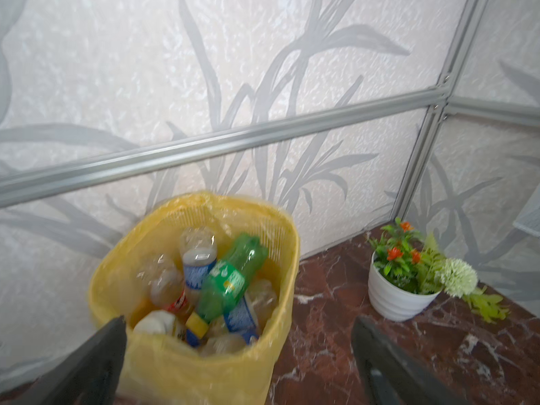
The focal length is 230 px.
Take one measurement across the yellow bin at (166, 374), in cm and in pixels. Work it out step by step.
Real span ≈ 24.4 cm
Edge pixels: (89, 285), (291, 312)
Apparent span = √((291 − 89)² + (312 − 285)²) = 204 px
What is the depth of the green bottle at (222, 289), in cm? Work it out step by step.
Real span ≈ 5.8 cm
Edge pixels: (205, 279), (239, 300)
Apparent span = √((239 − 205)² + (300 − 279)²) = 40 px
Distance = focal length × real span ÷ apparent span = 230 × 5.8 ÷ 40 = 33.4 cm
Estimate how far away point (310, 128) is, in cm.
45.7
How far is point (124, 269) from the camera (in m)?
0.338
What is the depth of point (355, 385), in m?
0.429
